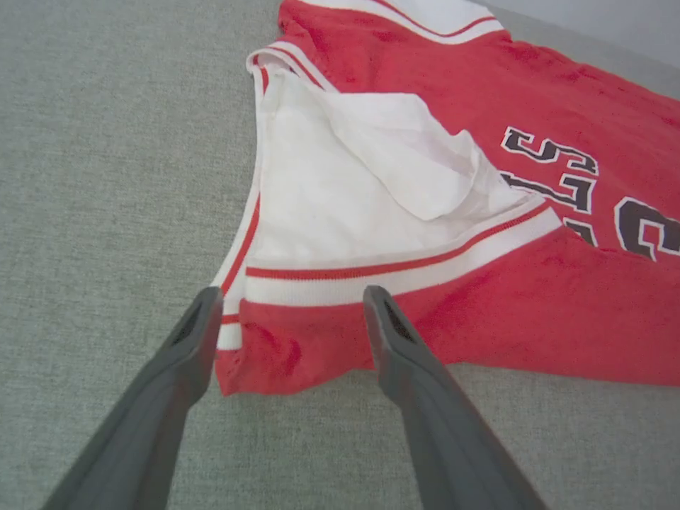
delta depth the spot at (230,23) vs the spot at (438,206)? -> About 1.9 inches.
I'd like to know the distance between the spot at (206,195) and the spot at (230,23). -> It's about 5.3 inches.
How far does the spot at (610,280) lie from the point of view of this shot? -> Its depth is about 7.6 inches.
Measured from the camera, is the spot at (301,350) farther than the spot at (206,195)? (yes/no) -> No
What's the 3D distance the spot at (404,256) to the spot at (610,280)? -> Just about 4.8 inches.
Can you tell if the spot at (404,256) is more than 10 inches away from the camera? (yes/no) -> No
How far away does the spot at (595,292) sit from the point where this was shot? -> The depth is 7.4 inches.
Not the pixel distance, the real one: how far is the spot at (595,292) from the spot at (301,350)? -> Roughly 6.2 inches in a straight line.
